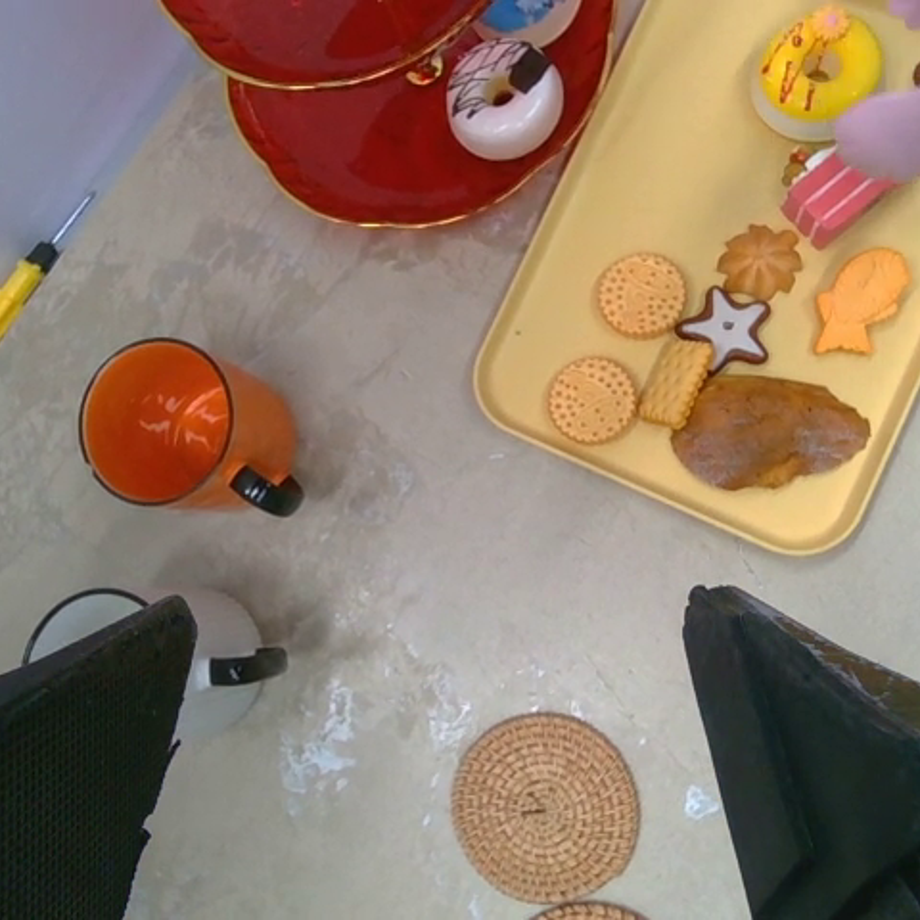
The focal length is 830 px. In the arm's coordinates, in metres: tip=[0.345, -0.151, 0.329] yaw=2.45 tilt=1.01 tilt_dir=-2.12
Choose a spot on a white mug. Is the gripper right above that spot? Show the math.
White mug: pixel (236, 662)
Spot straight below the gripper: (601, 608)
Gap right in the picture ≈ -0.168 m
Gap up in the picture ≈ -0.028 m
Picture right, in the arm's axes = (cos(yaw), sin(yaw)) = (cos(2.45), sin(2.45)) = (-0.770, 0.638)
Picture up, in the arm's axes = (-sin(yaw), cos(yaw)) = (-0.638, -0.770)
Move = gap right · picture right + gap up · picture up = -0.168 · (-0.770, 0.638) + (-0.028) · (-0.638, -0.770) = (0.147, -0.086) m
New position = tip + move = (0.345, -0.151) + (0.147, -0.086) = (0.492, -0.237) m
Distance to move = √(0.147² + (-0.086)²) = 0.170 m
Lined up (within 0.02 m)? 0.170 ≥ 0.02, so no
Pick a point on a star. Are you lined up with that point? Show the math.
Star: pixel (729, 321)
Spot straight below the gripper: (601, 608)
Gap right in the picture ≈ 0.073 m
Gap up in the picture ≈ 0.152 m
Picture right, in the arm's axes = (cos(yaw), sin(yaw)) = (cos(2.45), sin(2.45)) = (-0.770, 0.638)
Picture up, in the arm's axes = (-sin(yaw), cos(yaw)) = (-0.638, -0.770)
Move = gap right · picture right + gap up · picture up = 0.073 · (-0.770, 0.638) + 0.152 · (-0.638, -0.770) = (-0.153, -0.070) m
New position = tip + move = (0.345, -0.151) + (-0.153, -0.070) = (0.192, -0.221) m
Distance to move = √((-0.153)² + (-0.070)²) = 0.168 m
Lined up (within 0.02 m)? 0.168 ≥ 0.02, so no
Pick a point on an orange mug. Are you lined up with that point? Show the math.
Orange mug: pixel (186, 430)
Spot straight below the gripper: (601, 608)
Gap right in the picture ≈ -0.236 m
Gap up in the picture ≈ 0.100 m
Picture right, in the arm's axes = (cos(yaw), sin(yaw)) = (cos(2.45), sin(2.45)) = (-0.770, 0.638)
Picture up, in the arm's axes = (-sin(yaw), cos(yaw)) = (-0.638, -0.770)
Move = gap right · picture right + gap up · picture up = -0.236 · (-0.770, 0.638) + 0.100 · (-0.638, -0.770) = (0.118, -0.228) m
New position = tip + move = (0.345, -0.151) + (0.118, -0.228) = (0.463, -0.379) m
Distance to move = √(0.118² + (-0.228)²) = 0.257 m
Lined up (within 0.02 m)? 0.257 ≥ 0.02, so no
